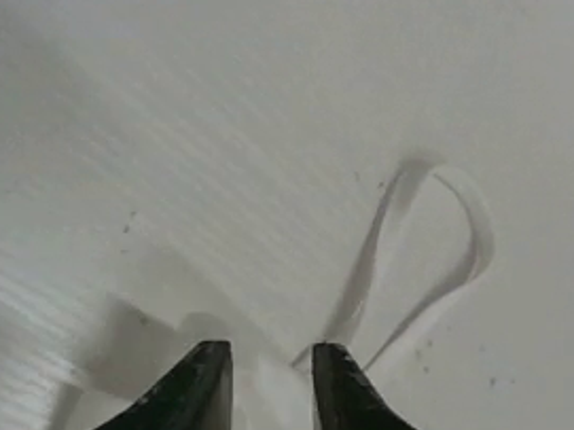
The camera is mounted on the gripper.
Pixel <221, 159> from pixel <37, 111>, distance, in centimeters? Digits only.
5.4
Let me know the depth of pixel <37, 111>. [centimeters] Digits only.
19.7
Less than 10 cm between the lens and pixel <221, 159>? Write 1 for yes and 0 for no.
0
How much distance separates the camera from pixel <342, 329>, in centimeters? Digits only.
25.7
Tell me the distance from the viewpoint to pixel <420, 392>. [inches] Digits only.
11.0
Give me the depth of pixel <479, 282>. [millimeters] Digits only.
305
